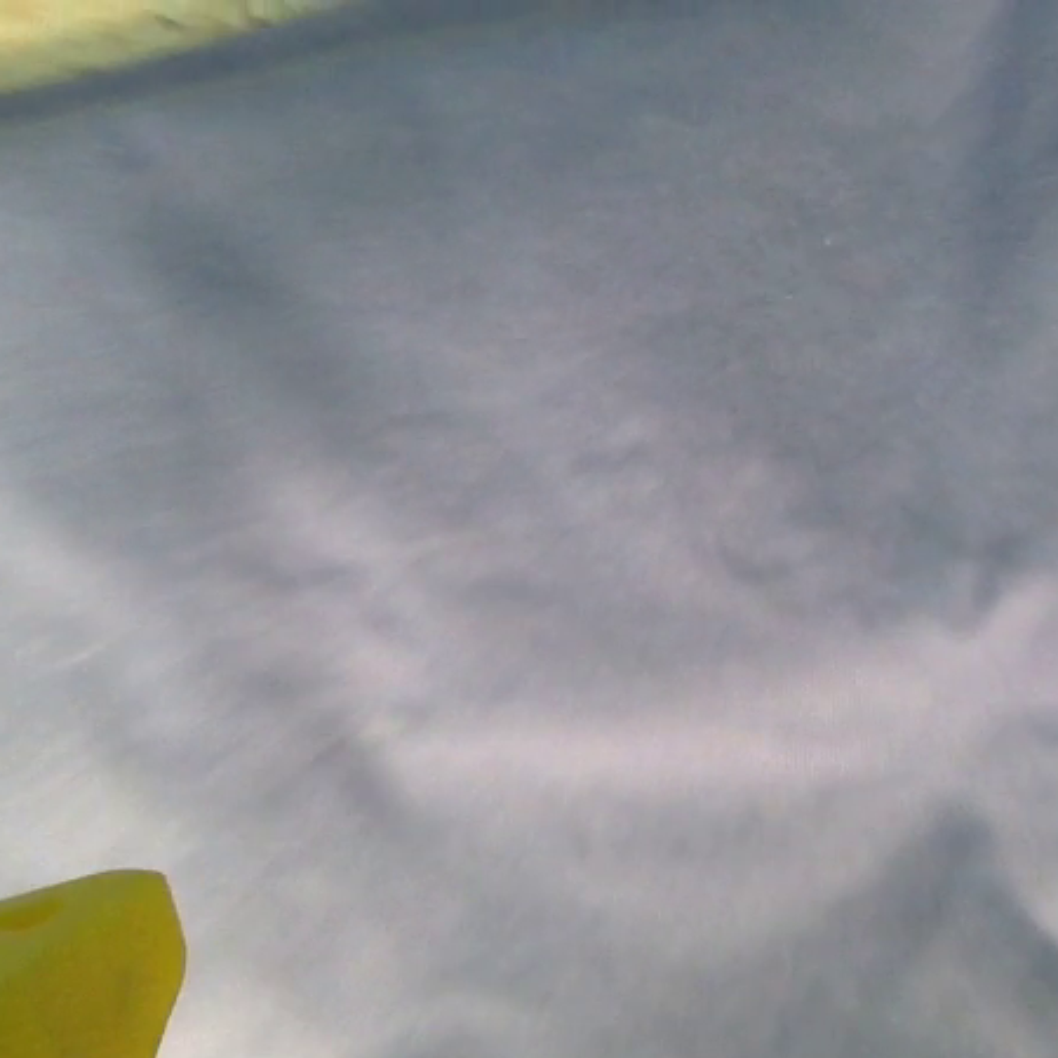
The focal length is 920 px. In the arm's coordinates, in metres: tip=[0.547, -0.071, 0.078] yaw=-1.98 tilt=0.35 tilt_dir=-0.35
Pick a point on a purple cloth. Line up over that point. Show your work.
Purple cloth: pixel (614, 588)
Where the gripper would land: (636, 739)
Gap right in the image ≈ -0.003 m
Gap up in the image ≈ 0.026 m
Image right, in the arm's axes = (cos(yaw), sin(yaw)) = (cos(-1.98), sin(-1.98)) = (-0.398, -0.917)
Image up, in the arm's axes = (-sin(yaw), cos(yaw)) = (0.917, -0.398)
Move = gap right × image right + gap up × image up = -0.003 × (-0.398, -0.917) + 0.026 × (0.917, -0.398) = (0.025, -0.008) m
Target = tip + move = (0.547, -0.071) + (0.025, -0.008) = (0.572, -0.079) m
Length of the move = √(0.025² + (-0.008)²) = 0.026 m
Already lined up (within 0.02 m)? 0.026 ≥ 0.02, so no
